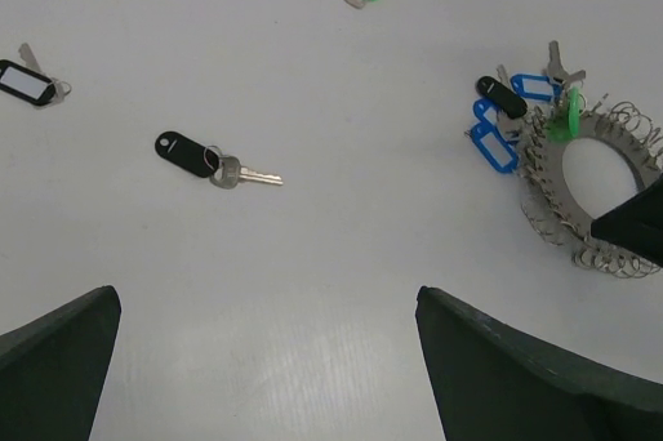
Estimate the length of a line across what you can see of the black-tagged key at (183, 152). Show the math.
Actual size: about 4.8 cm
Opposite edges: (156, 139), (216, 169)
Apparent size = sqrt((216 - 156)^2 + (169 - 139)^2) = 67 px
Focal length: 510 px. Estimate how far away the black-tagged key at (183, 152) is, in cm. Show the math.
Distance = focal length * actual size / apparent size = 510 * 4.8 / 67 = 36.5 cm
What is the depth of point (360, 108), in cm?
40.2
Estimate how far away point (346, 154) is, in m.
0.389
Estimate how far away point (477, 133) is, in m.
0.415
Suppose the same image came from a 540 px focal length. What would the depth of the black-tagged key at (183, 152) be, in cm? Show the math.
Distance = focal length * actual size / apparent size = 540 * 4.8 / 67 = 38.7 cm
